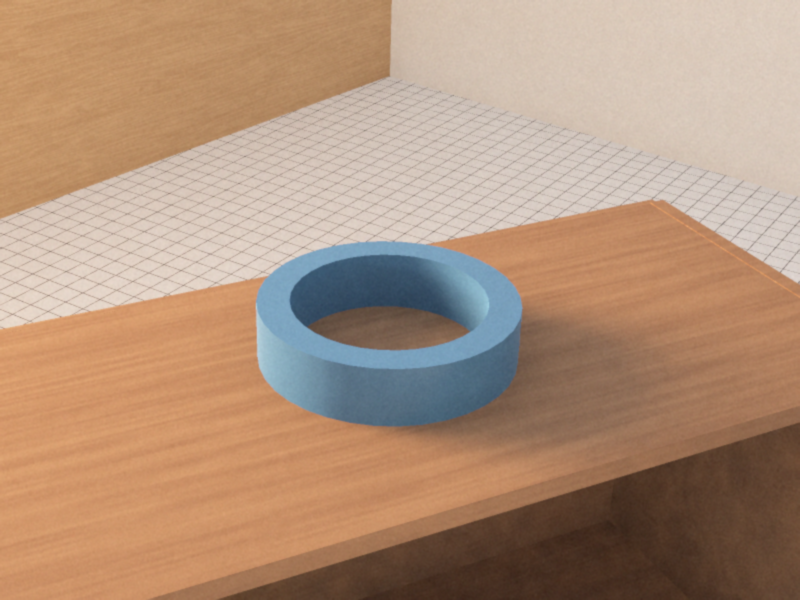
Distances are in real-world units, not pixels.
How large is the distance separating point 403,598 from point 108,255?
2674 mm

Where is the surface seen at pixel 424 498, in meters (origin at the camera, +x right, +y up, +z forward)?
(0.008, -0.065, 0.422)

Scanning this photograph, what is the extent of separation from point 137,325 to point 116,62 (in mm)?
3154

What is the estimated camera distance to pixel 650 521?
691 mm

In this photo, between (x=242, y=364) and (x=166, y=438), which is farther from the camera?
(x=242, y=364)

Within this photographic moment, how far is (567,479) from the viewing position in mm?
437

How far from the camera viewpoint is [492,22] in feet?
13.56

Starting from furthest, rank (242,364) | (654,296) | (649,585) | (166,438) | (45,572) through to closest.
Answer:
(649,585), (654,296), (242,364), (166,438), (45,572)

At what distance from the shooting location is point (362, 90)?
435.6cm

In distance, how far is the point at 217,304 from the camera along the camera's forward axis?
53.3 cm

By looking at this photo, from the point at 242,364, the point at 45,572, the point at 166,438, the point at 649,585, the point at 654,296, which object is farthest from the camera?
the point at 649,585

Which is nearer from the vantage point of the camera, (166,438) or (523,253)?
(166,438)

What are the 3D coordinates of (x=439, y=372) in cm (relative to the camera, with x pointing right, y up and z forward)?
(1.4, -2.5, 45.1)

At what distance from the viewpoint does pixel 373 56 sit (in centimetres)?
438.9

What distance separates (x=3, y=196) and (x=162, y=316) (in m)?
3.02

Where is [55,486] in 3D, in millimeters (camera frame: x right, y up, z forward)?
(-113, -61, 422)

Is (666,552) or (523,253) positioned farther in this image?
(666,552)

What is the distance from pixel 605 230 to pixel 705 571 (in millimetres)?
187

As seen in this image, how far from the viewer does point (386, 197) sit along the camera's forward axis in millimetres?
3584

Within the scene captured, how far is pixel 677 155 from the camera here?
12.704 feet

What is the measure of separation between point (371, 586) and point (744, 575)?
0.19 m

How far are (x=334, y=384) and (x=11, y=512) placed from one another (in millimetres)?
116

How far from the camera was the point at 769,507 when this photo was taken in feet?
1.96
